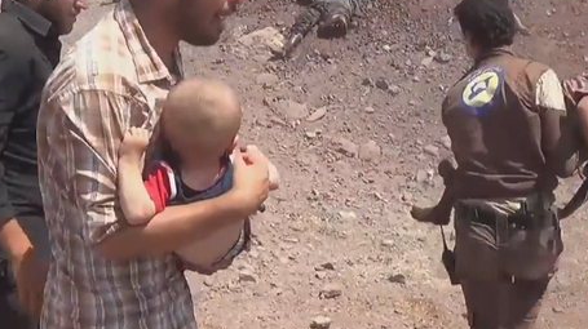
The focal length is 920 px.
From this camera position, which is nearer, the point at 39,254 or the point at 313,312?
the point at 39,254

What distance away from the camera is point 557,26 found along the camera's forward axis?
31.2ft

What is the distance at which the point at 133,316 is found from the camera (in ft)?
6.06

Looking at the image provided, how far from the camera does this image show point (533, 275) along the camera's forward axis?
340cm

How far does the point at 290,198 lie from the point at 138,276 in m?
4.81

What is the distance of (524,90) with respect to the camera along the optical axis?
3.28 metres

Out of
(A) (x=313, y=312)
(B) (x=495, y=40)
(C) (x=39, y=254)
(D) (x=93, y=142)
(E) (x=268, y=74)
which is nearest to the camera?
(D) (x=93, y=142)

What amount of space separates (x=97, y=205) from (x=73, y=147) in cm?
12

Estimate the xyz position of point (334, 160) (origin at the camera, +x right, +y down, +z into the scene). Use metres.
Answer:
(0.32, -0.03, 7.26)

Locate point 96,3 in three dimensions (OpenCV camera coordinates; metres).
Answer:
(-2.56, -2.09, 12.02)

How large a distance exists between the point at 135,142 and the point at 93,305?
0.37 m

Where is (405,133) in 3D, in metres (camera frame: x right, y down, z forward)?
(0.94, -0.26, 7.80)

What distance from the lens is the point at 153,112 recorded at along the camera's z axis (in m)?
1.77

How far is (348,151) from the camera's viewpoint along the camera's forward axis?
741cm

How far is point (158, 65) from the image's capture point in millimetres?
1802

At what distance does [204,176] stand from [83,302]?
1.17 feet

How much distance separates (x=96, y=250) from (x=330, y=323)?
3.38 meters

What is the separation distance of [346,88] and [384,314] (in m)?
3.61

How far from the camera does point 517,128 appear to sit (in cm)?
332

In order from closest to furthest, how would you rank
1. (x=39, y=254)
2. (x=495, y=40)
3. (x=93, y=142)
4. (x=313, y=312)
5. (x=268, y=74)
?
(x=93, y=142), (x=39, y=254), (x=495, y=40), (x=313, y=312), (x=268, y=74)

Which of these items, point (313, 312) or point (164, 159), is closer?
point (164, 159)

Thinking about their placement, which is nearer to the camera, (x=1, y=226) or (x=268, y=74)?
(x=1, y=226)

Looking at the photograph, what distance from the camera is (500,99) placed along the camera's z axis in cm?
331
